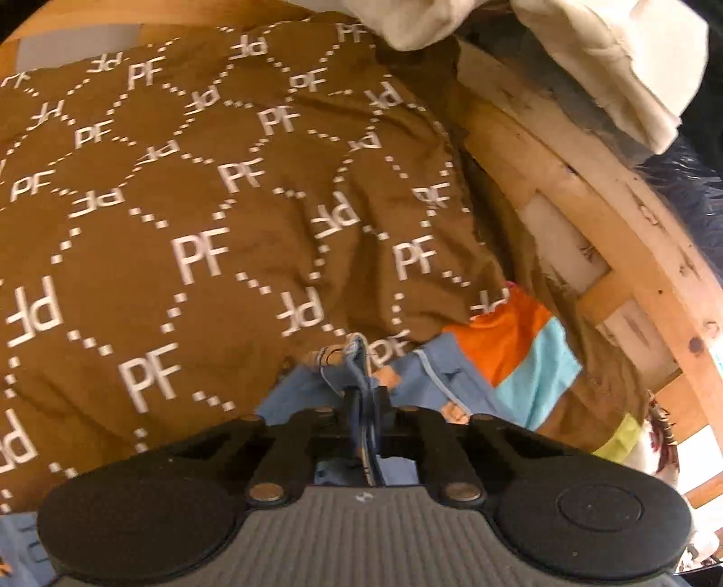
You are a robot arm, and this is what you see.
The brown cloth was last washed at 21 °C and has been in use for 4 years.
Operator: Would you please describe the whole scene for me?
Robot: A dark gripper at the bottom of the view appears to be pinching a fold of blue fabric. Behind it lies a large brown cloth with a repeating printed pattern, next to a patch of orange, light blue and yellow-green fabric. A wooden frame and some pale, bunched cloth are visible toward the right and top.
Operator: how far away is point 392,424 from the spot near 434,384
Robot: Roughly 5.3 inches in a straight line.
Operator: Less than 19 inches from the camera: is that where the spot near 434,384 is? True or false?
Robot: True.
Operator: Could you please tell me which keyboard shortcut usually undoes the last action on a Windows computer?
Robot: Ctrl+Z
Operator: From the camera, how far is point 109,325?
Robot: Roughly 5.0 inches from the viewpoint.
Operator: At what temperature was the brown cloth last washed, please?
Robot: 21 °C
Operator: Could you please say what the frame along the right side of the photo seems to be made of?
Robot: Wood
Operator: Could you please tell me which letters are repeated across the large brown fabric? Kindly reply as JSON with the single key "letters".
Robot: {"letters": "PF"}
